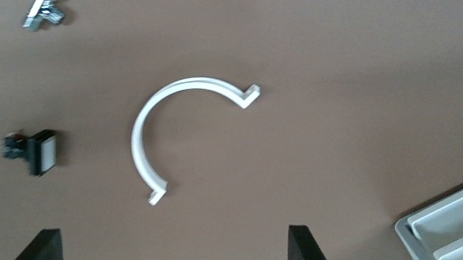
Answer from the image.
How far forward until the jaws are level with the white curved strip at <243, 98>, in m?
0.290

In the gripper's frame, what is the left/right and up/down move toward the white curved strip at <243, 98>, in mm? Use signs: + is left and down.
(-59, -27)

